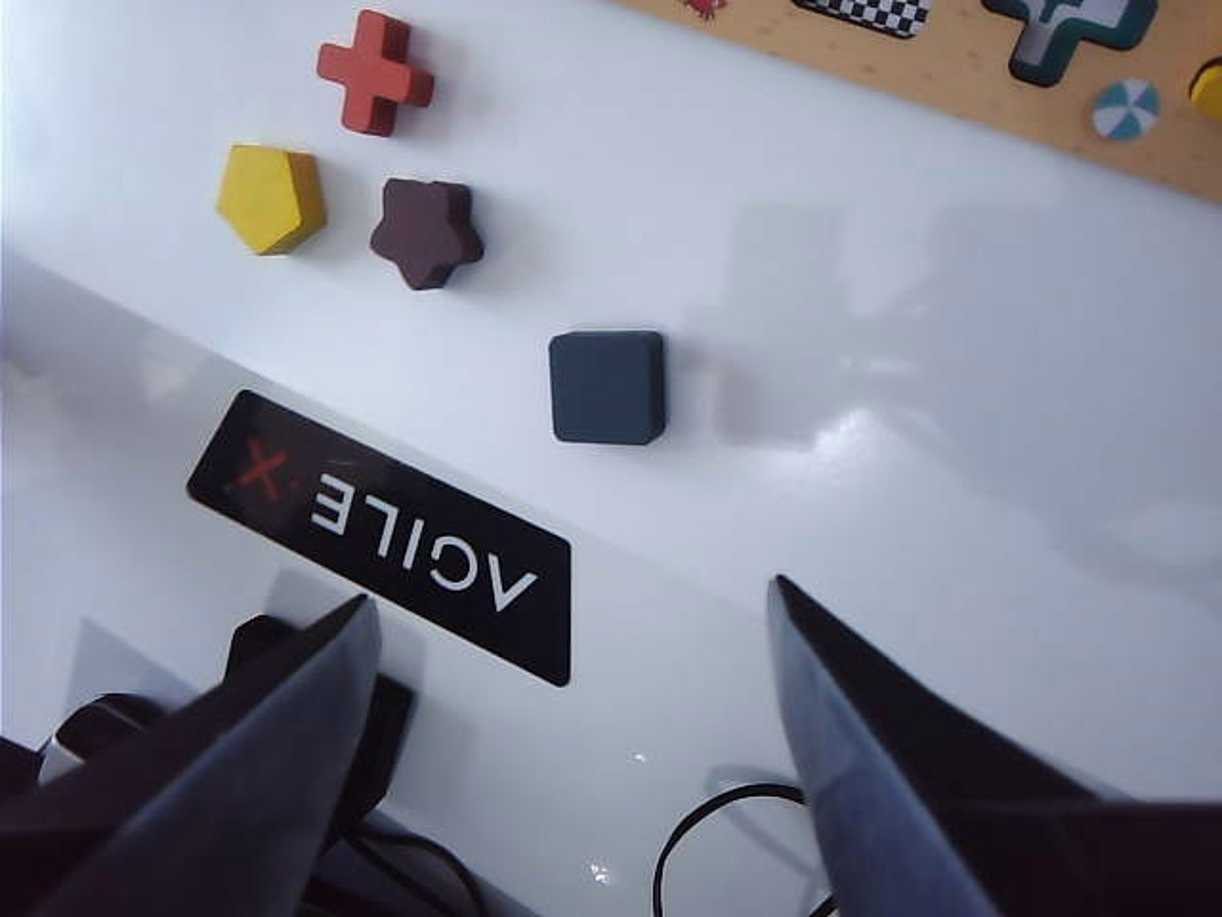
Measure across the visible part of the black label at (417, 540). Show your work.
True size ≈ 17.0 cm
Endpoints: (213, 438), (570, 617)
Size in pixels = sqrt((570 - 213)^2 + (617 - 438)^2) = 399 px
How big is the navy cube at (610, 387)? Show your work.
True size ≈ 3.2 cm
Endpoints: (552, 387), (663, 387)
Size in pixels = 663 - 552 = 111 px
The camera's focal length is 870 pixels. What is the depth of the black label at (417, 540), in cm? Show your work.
Distance = focal length * true size / size in pixels = 870 * 17.0 / 399 = 37.1 cm
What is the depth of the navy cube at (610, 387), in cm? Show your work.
Distance = focal length * true size / size in pixels = 870 * 3.2 / 111 = 25.1 cm
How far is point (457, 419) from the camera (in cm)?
28.3
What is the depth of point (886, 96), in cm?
22.5
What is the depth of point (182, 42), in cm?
27.3
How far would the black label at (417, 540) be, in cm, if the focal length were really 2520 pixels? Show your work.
Distance = focal length * true size / size in pixels = 2520 * 17.0 / 399 = 107.4 cm
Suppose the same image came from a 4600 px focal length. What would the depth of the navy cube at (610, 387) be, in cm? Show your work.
Distance = focal length * true size / size in pixels = 4600 * 3.2 / 111 = 132.6 cm
